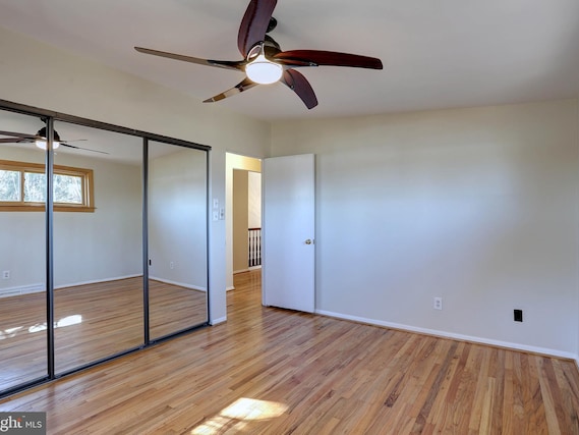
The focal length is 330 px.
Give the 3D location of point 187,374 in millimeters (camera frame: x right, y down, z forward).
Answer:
(-819, 1266, 2675)

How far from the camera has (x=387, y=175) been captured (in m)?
3.74

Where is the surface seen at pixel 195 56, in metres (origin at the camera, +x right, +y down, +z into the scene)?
(-0.70, -1.22, 2.50)

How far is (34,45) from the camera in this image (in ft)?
7.88

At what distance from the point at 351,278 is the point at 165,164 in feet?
8.14

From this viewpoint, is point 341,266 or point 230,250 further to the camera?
point 230,250

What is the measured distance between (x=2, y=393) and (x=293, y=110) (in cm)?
348

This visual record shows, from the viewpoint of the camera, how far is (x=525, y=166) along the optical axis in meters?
3.05

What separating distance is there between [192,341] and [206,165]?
189cm

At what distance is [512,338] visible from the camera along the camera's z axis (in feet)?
10.2

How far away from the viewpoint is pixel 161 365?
2.84m

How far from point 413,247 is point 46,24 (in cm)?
363

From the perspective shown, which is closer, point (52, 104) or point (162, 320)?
point (52, 104)

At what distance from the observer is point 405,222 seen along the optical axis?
3.62 m

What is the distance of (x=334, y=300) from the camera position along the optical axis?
413 cm

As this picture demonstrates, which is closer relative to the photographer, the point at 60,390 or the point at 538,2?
the point at 538,2

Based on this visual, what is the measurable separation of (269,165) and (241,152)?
1.64 feet

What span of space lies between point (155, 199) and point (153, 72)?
3.84 ft

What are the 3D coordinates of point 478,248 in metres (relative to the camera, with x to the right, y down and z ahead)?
(1.92, 0.31, 3.25)

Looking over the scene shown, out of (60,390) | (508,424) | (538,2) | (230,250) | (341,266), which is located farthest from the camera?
(230,250)

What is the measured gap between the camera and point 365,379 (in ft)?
8.41

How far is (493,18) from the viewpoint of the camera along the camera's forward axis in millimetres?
1825

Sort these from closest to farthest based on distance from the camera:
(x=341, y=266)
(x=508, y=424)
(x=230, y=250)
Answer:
(x=508, y=424) < (x=341, y=266) < (x=230, y=250)
